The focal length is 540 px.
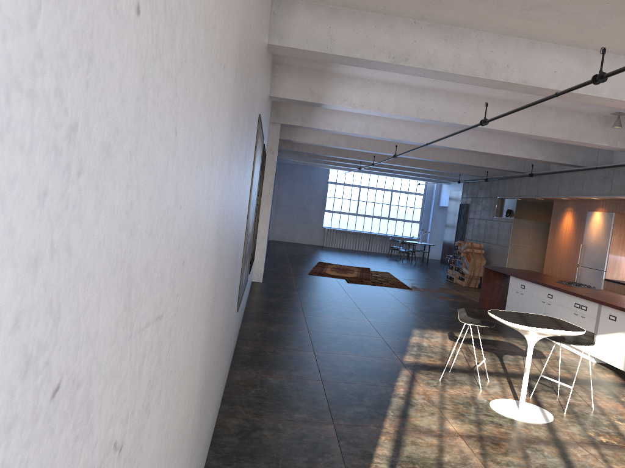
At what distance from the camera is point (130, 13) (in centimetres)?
82

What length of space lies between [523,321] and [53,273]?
519 cm

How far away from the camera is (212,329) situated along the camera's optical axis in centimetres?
299

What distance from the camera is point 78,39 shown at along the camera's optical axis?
632mm

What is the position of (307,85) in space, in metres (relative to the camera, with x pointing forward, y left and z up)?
(8.70, 0.46, 2.59)

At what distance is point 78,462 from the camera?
0.82 m

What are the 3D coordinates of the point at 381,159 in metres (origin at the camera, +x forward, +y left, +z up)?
(17.60, -1.50, 2.82)

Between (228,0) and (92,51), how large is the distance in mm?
1472

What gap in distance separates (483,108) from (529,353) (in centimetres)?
498

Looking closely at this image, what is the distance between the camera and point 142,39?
90 centimetres

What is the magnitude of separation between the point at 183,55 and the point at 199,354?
154 cm

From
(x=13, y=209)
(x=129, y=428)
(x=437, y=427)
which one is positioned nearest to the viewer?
(x=13, y=209)

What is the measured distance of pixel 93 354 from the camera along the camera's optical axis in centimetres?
83

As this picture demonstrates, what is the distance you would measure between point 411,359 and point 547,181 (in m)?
8.15

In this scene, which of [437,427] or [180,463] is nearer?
[180,463]

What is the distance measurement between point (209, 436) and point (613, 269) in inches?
402

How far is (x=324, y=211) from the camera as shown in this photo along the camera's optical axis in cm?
2493

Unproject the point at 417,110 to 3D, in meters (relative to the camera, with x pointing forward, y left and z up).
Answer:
(8.94, -1.35, 2.24)

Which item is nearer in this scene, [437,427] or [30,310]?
[30,310]

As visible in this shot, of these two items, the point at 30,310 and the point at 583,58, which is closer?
the point at 30,310

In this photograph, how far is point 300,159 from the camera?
21082 millimetres

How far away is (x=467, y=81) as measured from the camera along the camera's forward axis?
247 inches

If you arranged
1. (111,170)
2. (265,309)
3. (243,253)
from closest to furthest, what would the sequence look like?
(111,170), (243,253), (265,309)
